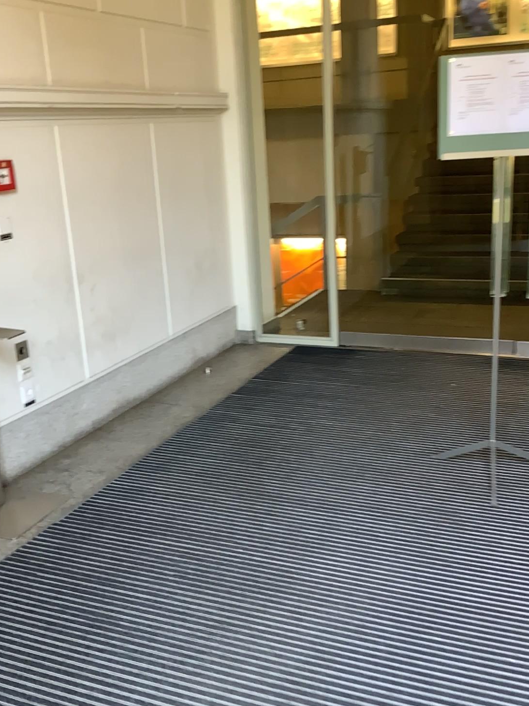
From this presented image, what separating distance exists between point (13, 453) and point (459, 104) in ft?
8.42

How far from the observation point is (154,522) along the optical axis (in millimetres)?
3248

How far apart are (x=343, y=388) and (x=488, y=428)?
4.60 ft

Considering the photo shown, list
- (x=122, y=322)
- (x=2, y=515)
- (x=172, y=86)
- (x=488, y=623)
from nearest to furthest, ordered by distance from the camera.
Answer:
1. (x=488, y=623)
2. (x=2, y=515)
3. (x=122, y=322)
4. (x=172, y=86)

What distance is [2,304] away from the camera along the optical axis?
3.58m

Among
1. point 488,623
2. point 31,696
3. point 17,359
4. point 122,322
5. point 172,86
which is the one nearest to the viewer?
point 31,696

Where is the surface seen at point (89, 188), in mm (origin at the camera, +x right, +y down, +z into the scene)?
(-925, -870, 4087)

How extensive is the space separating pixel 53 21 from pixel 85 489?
225 cm

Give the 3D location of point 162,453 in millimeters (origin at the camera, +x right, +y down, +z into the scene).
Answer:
(-520, 510, 3938)

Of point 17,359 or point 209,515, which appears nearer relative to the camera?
point 209,515

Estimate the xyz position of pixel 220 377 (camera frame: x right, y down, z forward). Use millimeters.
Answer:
(-283, 155, 4950)

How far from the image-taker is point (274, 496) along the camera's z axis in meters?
3.42

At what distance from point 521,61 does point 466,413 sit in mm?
1935

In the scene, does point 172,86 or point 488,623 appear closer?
point 488,623

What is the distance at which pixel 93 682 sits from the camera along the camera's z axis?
2.31 m

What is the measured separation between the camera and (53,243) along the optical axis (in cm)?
386

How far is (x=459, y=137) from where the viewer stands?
10.3 feet

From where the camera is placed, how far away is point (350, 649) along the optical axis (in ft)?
7.88

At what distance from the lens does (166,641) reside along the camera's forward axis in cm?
248

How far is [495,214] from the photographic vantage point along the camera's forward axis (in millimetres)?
3235

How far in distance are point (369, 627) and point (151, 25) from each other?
3.61m

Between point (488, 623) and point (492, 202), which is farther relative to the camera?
point (492, 202)

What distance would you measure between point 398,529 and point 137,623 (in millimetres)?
1097
